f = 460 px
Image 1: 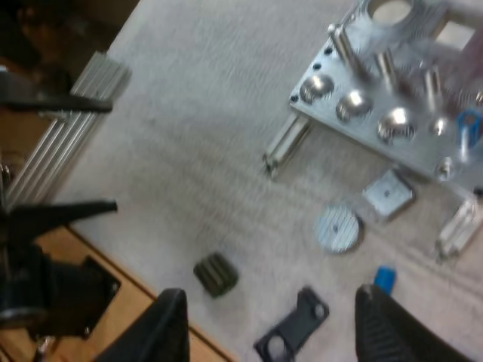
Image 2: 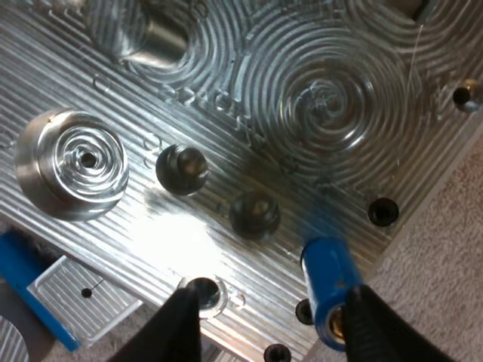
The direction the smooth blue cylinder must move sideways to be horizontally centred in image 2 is left.
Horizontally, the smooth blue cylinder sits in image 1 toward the right.
